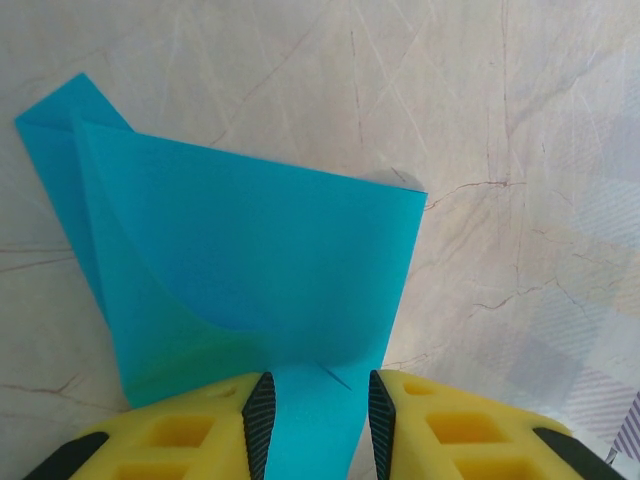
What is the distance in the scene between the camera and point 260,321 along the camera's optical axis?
8.6 centimetres

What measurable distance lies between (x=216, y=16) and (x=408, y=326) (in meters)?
0.097

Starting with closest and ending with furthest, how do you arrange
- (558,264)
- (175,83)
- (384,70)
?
(175,83)
(384,70)
(558,264)

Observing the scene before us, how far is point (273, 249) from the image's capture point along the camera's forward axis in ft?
0.265

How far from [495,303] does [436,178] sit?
73 millimetres

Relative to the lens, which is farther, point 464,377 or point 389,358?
point 464,377

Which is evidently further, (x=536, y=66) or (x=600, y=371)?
(x=600, y=371)

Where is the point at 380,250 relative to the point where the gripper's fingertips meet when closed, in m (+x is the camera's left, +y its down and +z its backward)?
(-0.016, -0.033, -0.008)

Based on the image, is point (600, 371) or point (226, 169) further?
point (600, 371)

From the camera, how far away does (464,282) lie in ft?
0.438

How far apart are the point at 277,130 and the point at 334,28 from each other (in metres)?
0.022

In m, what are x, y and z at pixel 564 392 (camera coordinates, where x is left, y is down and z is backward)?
(-0.170, 0.102, -0.263)

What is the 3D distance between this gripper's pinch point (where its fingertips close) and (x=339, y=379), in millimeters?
17

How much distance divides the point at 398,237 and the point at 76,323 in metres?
0.074

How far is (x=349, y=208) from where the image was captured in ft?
0.293

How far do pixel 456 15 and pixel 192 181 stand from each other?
0.239 feet

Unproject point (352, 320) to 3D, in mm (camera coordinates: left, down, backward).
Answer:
(-10, 21, -103)

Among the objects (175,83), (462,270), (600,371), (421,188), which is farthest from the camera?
(600,371)

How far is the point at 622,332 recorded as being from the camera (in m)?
0.310

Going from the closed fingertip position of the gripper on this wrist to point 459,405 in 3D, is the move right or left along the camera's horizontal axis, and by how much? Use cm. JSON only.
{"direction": "right", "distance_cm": 2.5}

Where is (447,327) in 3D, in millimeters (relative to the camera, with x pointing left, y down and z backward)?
(-46, 30, -136)

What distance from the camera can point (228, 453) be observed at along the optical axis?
5.8 cm

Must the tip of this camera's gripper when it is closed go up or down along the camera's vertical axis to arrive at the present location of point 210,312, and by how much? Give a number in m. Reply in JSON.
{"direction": "up", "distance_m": 0.021}

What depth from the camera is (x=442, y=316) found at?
132 millimetres

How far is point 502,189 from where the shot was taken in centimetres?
12.9

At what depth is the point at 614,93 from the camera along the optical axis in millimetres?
156

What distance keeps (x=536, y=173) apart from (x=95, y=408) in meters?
0.147
